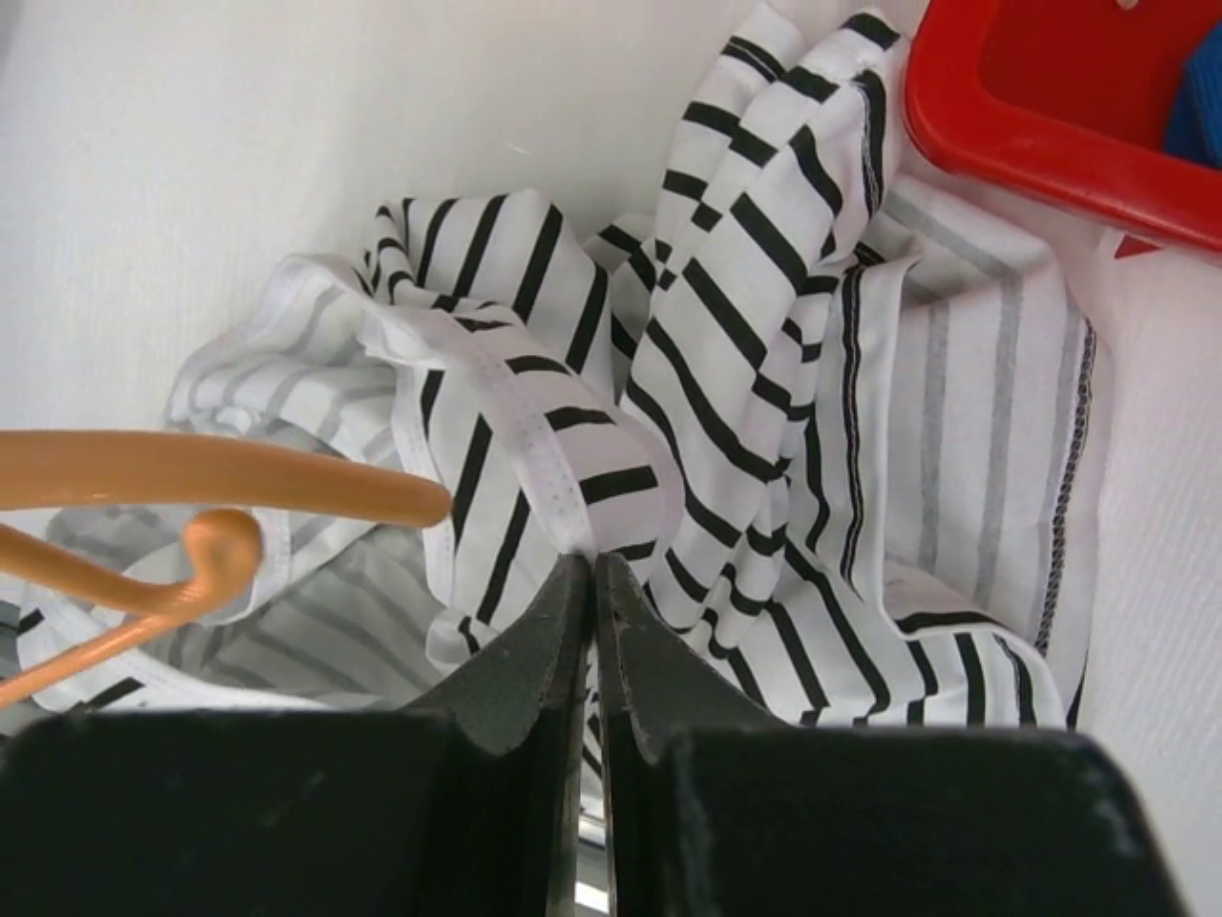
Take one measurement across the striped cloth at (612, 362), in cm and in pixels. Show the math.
True size: about 30.1 cm
Opposite edges: (197, 353), (1100, 373)
Size in pixels = sqrt((1100 - 197)^2 + (373 - 353)^2) = 903 px
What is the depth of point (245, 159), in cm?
28.2
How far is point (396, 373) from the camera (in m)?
0.237
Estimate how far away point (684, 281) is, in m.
0.183
